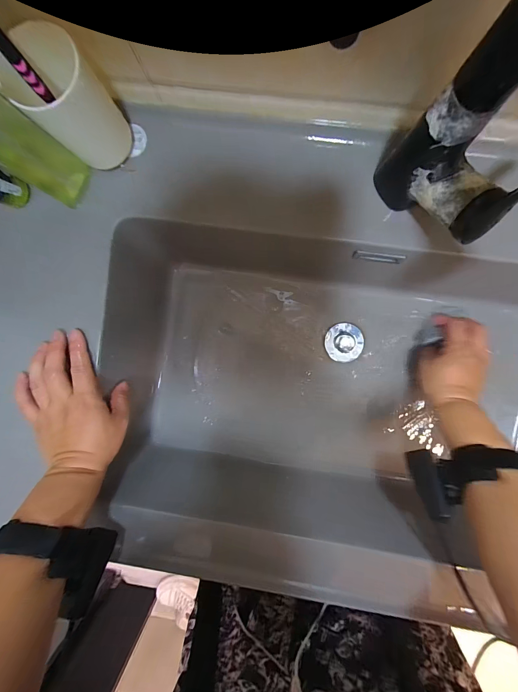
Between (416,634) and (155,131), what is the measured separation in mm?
642

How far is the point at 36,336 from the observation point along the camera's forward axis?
42.5cm

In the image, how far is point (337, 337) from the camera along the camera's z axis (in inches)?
17.70

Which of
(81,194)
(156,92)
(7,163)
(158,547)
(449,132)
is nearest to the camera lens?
(449,132)

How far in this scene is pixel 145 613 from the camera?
1.173 meters

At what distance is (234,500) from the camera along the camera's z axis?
0.409 metres

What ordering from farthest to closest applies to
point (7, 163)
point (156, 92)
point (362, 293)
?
point (362, 293), point (156, 92), point (7, 163)

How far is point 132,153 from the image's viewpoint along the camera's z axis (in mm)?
311

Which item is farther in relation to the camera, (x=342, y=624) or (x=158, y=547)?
(x=158, y=547)

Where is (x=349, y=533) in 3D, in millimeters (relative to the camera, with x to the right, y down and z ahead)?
(123, 252, 399)

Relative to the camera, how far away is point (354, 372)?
45.0 cm

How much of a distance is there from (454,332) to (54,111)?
479 mm

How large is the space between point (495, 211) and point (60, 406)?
43.4 cm

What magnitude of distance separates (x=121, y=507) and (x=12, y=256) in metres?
0.332

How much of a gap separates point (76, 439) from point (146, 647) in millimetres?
1313

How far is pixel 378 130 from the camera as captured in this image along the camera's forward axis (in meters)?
0.282

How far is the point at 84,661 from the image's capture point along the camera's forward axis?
1013 mm

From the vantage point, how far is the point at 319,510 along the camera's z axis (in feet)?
1.356

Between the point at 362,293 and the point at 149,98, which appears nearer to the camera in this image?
the point at 149,98

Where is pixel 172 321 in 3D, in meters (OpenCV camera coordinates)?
(-0.128, -0.036, 0.443)

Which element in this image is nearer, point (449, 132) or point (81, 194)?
point (449, 132)

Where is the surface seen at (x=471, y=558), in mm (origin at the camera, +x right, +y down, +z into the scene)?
(202, 201, 280)

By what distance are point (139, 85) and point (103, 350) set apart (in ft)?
0.868
